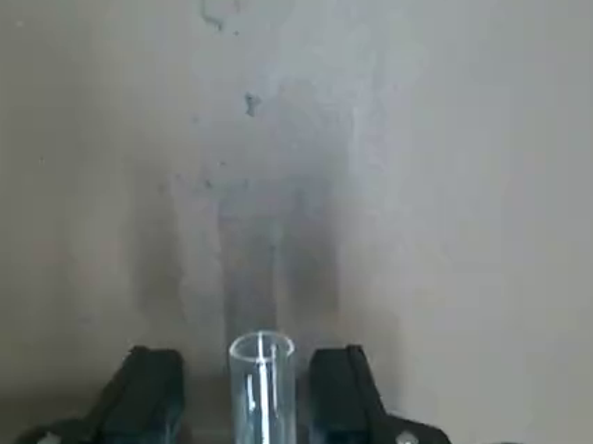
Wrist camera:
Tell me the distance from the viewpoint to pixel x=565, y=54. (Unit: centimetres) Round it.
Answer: The depth is 19 cm.
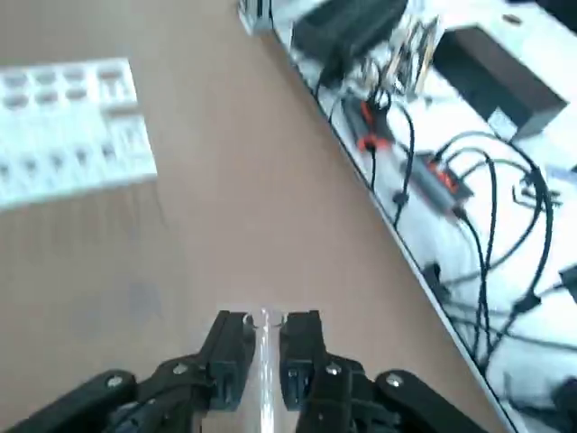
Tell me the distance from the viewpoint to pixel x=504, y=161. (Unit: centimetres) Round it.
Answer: The depth is 53 cm.
